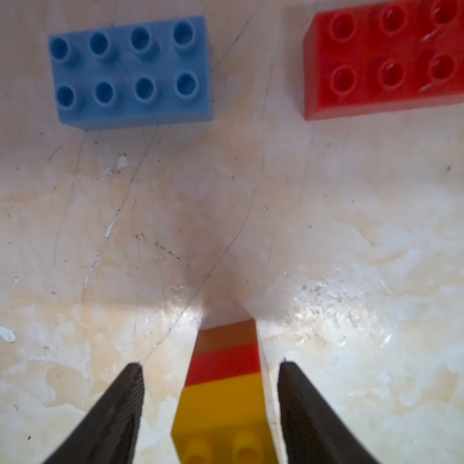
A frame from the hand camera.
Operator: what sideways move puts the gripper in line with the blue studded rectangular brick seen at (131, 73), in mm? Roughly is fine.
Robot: left by 30
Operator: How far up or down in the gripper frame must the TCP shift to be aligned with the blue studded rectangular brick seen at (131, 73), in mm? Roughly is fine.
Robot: up by 93
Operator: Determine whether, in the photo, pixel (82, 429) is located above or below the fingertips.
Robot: below
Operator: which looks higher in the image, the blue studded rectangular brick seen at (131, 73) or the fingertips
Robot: the blue studded rectangular brick seen at (131, 73)
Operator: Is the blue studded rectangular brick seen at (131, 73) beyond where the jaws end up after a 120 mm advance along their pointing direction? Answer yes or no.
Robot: no
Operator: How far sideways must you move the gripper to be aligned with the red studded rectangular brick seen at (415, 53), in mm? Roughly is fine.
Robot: right by 73
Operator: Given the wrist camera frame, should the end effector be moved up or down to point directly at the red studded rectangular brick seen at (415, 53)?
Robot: up
